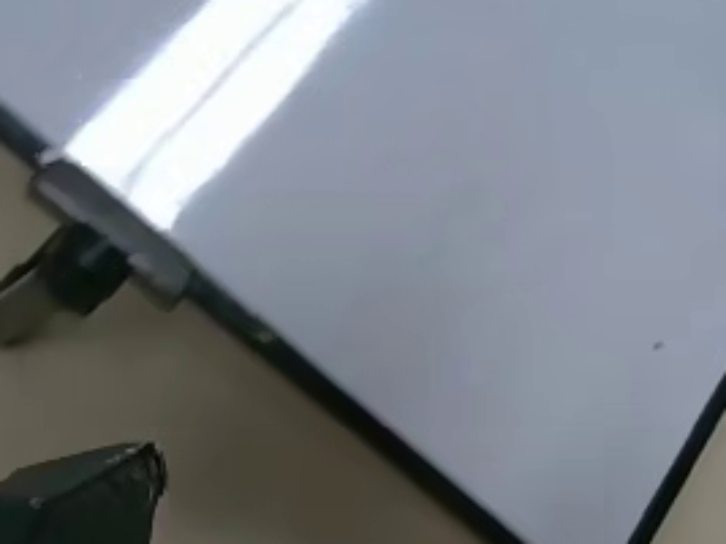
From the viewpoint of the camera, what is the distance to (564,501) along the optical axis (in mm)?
179

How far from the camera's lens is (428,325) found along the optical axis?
0.592 feet

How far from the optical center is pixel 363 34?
190 millimetres

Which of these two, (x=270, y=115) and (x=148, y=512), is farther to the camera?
(x=270, y=115)

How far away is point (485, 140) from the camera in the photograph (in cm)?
19.2

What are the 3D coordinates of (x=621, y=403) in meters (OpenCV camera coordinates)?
(0.046, 0.024, 0.186)

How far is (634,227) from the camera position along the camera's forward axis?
19.6 cm

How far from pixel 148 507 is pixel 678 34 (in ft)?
0.498

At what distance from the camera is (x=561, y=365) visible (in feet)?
0.606

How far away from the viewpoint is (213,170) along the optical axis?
0.578 feet

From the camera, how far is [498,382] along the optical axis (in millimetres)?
181

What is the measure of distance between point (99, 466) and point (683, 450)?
0.127m

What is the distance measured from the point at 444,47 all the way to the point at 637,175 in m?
0.043

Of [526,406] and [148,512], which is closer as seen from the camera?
[148,512]

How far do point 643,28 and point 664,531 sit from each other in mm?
96

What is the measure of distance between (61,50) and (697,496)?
0.132m

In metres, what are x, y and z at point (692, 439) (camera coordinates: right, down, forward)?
(0.059, 0.030, 0.188)

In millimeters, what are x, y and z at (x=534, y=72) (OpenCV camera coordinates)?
(31, -36, 198)

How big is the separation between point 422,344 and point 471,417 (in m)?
0.015

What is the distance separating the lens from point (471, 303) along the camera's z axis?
0.183 m
